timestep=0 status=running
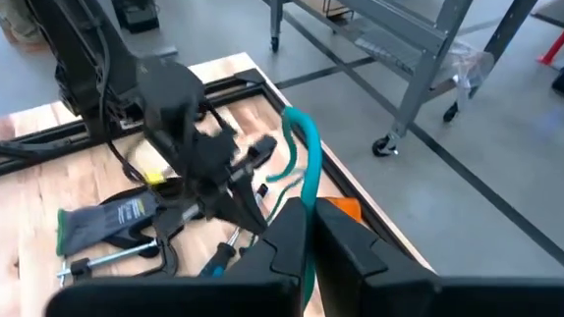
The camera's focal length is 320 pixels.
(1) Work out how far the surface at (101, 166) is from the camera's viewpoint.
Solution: 62.5 centimetres.
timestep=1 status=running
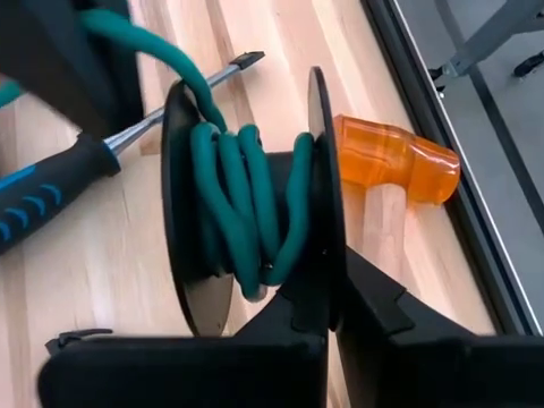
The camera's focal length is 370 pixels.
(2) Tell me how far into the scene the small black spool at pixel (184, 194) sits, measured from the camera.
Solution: 9.4 centimetres.
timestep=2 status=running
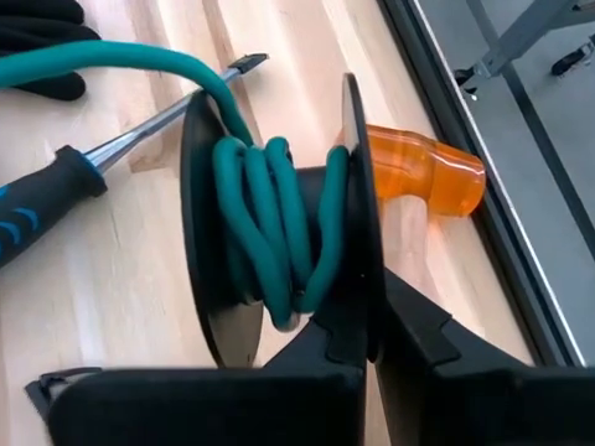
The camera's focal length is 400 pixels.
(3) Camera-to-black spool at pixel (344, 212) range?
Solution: 9.8 centimetres.
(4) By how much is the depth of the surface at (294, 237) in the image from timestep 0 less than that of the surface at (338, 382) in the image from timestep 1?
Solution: 16.5 centimetres.
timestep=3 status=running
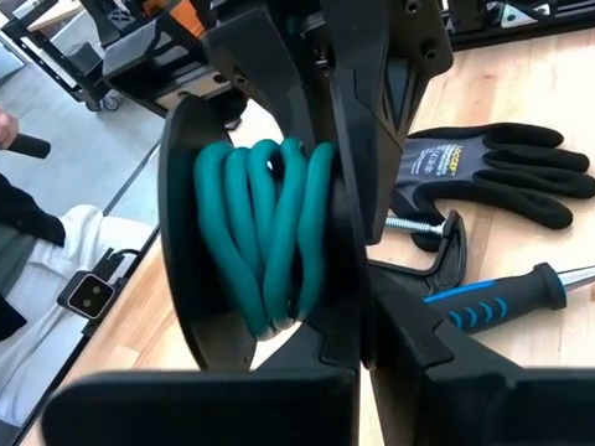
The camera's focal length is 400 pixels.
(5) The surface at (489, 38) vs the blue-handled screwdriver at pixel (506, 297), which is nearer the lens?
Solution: The blue-handled screwdriver at pixel (506, 297).
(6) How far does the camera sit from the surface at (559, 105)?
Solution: 36.9 centimetres.
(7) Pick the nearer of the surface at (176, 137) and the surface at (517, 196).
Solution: The surface at (176, 137).
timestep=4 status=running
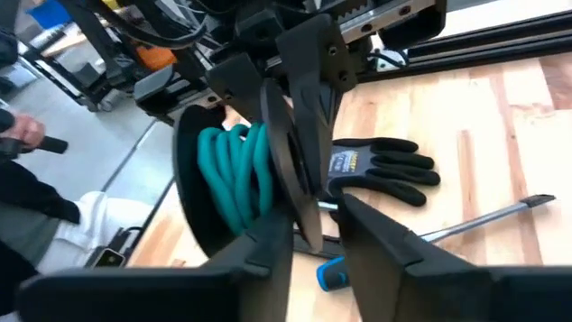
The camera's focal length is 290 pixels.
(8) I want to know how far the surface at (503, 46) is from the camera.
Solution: 46.7 centimetres.
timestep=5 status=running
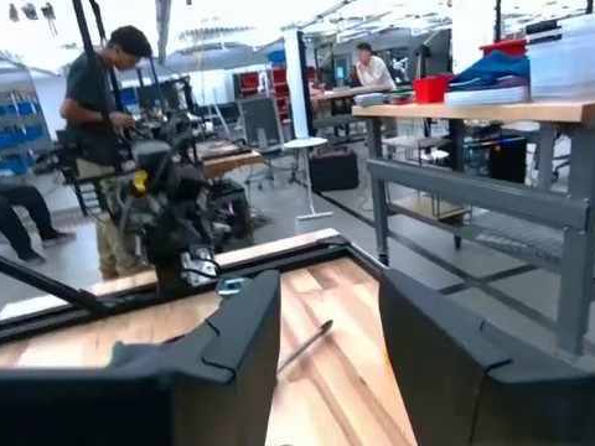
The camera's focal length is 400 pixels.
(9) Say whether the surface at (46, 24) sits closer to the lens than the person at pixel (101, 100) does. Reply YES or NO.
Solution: NO.
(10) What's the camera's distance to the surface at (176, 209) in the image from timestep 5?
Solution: 60.6 centimetres.
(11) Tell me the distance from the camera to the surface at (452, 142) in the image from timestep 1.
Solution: 30.1 centimetres.
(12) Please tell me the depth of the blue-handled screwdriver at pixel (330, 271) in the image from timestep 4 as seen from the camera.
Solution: 32.4 centimetres.
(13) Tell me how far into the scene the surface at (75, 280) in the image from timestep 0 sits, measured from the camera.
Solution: 46.4 centimetres.
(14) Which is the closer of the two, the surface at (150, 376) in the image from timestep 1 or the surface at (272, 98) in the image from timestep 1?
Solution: The surface at (150, 376) in the image from timestep 1.
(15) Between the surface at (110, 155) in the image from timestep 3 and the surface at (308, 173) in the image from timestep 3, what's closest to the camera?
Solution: The surface at (308, 173) in the image from timestep 3.
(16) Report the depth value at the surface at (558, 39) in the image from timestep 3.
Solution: 42.4 centimetres.
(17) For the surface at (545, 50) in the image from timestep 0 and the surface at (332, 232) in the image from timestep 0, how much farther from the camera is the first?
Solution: 251.4 centimetres.
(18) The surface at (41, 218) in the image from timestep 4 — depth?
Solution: 64.2 centimetres.
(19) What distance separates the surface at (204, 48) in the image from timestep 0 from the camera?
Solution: 239.8 centimetres.
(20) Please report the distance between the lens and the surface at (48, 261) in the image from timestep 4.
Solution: 62.3 centimetres.
